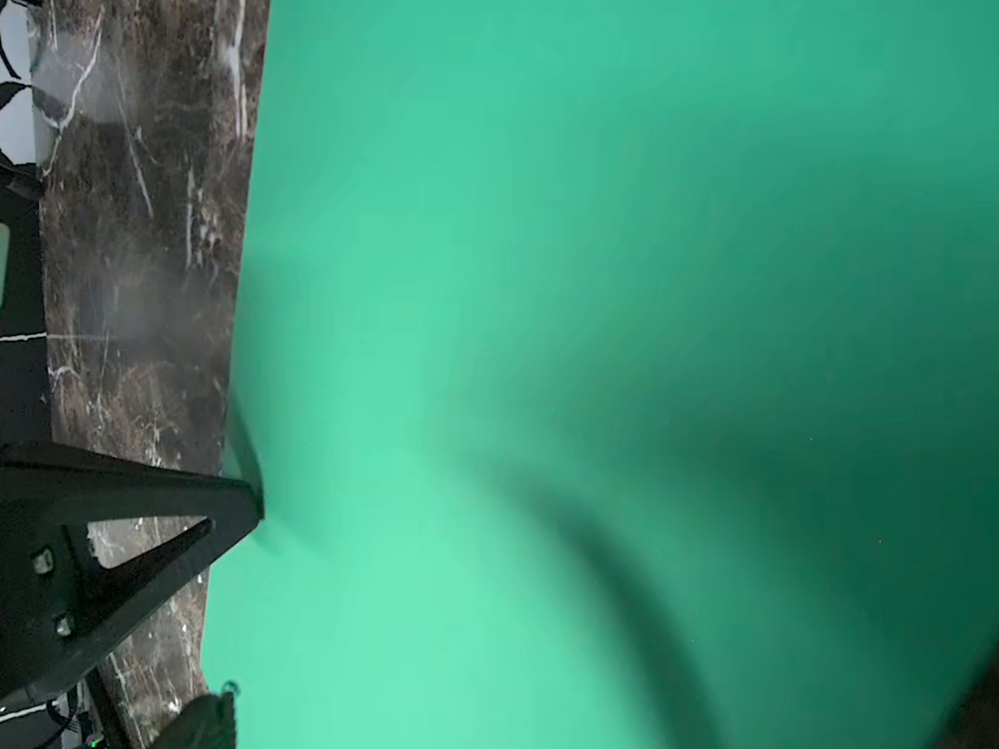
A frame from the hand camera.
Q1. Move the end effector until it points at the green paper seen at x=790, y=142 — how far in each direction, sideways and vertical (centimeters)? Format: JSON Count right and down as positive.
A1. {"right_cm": 4.4, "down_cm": -7.7}

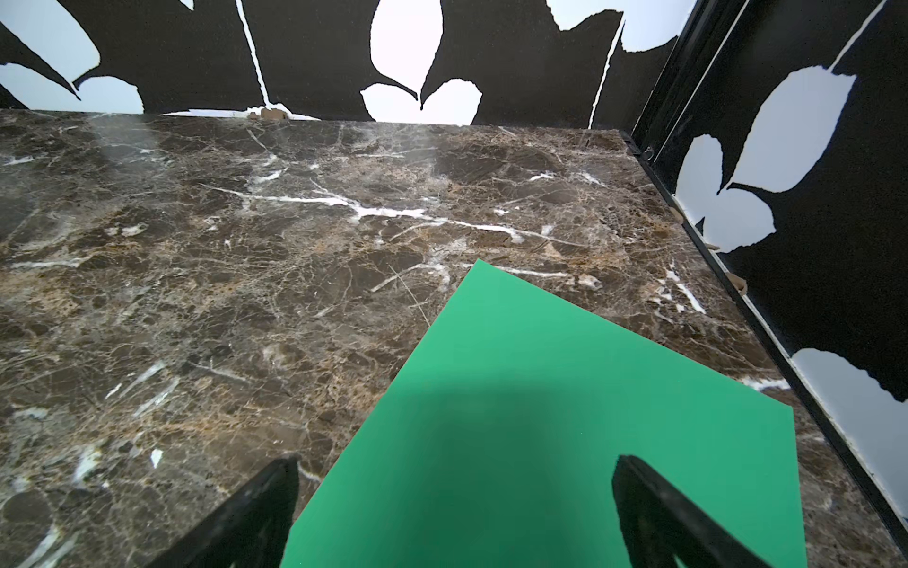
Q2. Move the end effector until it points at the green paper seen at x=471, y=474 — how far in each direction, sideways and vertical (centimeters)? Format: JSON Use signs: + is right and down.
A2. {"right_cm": 1.1, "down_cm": 5.7}

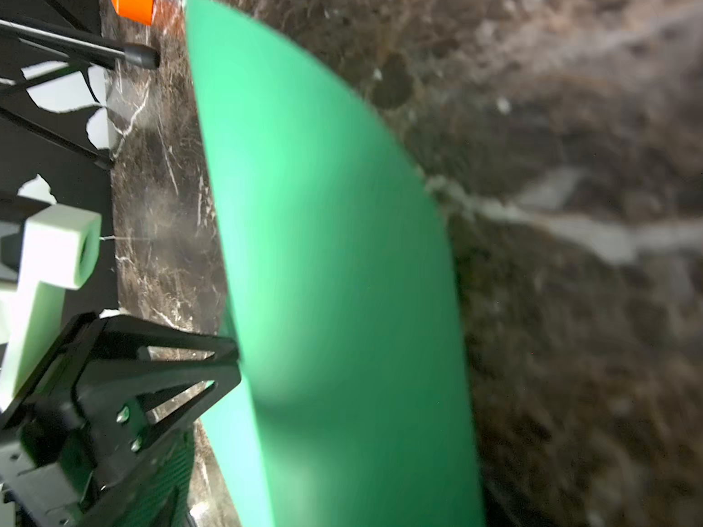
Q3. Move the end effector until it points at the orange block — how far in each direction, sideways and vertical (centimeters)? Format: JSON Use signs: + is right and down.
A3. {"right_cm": -16.1, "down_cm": -15.9}

